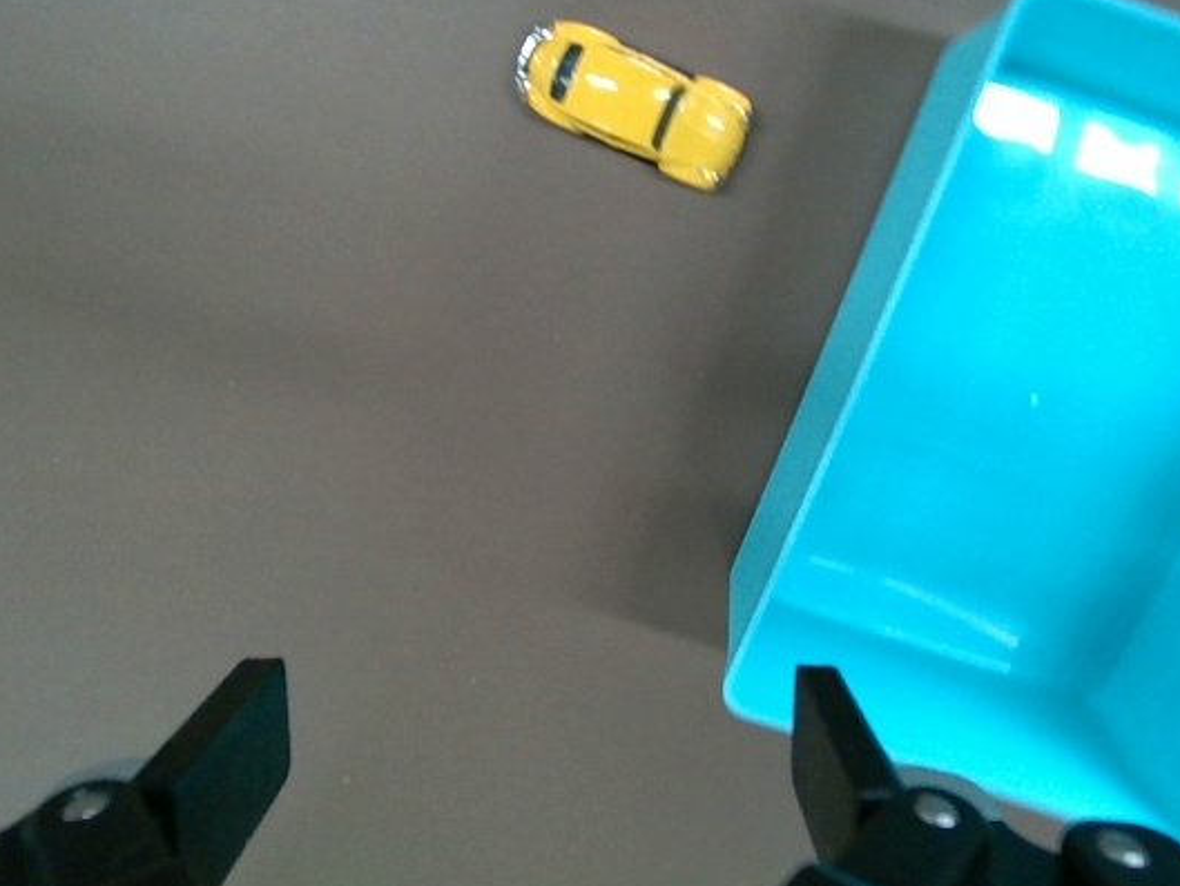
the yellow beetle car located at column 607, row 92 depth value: 38.9 cm
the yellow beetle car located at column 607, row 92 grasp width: 4.2 cm
